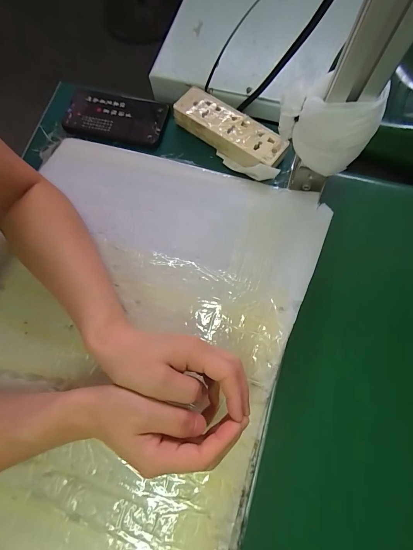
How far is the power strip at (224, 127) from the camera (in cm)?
39.7
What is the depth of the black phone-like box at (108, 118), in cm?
43.0
